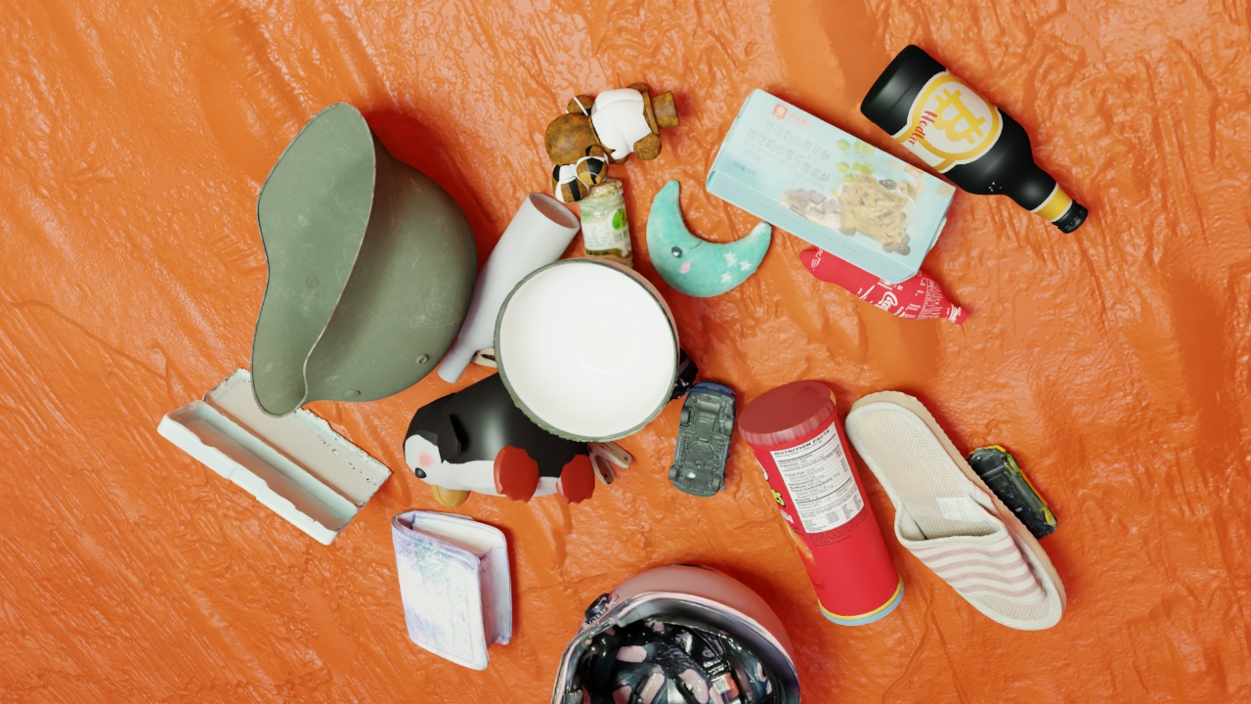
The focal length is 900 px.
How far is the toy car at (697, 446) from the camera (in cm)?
83.1
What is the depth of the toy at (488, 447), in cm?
84.1
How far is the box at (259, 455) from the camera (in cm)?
90.1
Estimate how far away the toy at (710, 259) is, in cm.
75.9
